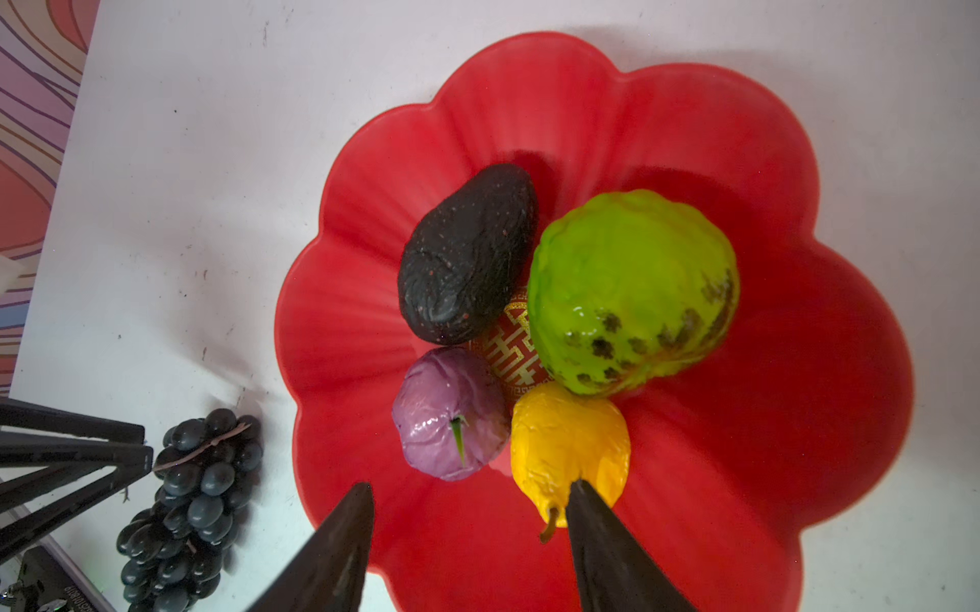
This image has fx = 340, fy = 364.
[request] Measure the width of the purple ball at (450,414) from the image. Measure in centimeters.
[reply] 5.2 centimetres
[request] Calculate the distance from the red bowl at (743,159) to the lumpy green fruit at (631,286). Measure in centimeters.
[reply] 7.3 centimetres
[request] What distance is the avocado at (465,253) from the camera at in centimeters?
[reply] 15.1 centimetres
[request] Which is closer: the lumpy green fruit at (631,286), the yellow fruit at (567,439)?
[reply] the lumpy green fruit
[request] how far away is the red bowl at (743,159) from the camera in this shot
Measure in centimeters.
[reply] 12.8 centimetres
